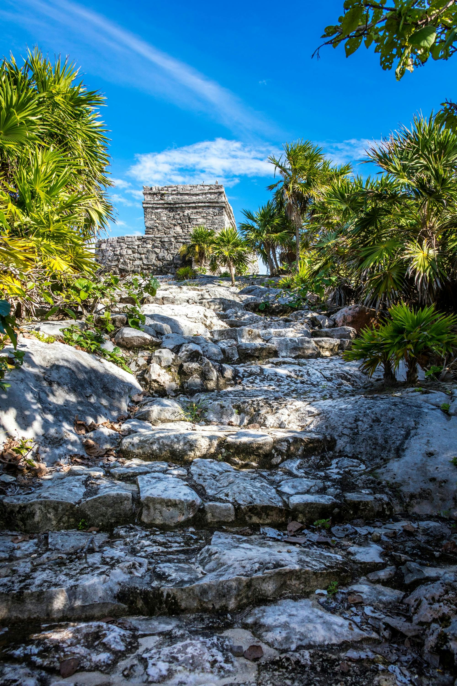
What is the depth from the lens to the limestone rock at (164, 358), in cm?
447.7
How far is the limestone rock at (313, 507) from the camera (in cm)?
225.0
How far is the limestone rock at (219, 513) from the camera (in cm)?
219.9
